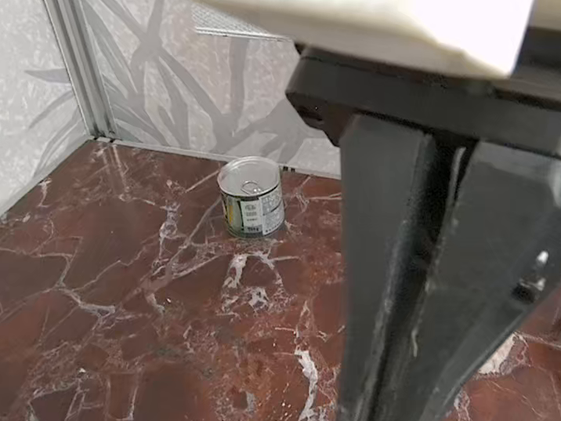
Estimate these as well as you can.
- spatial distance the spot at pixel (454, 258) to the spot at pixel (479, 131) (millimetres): 25
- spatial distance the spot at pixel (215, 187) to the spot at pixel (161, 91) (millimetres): 209
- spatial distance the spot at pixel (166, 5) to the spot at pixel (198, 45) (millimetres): 65
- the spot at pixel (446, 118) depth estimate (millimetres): 110
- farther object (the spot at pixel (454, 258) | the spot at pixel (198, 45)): spot at pixel (198, 45)
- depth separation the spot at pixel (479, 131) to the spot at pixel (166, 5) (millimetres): 649
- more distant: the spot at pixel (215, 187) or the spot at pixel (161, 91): spot at pixel (161, 91)
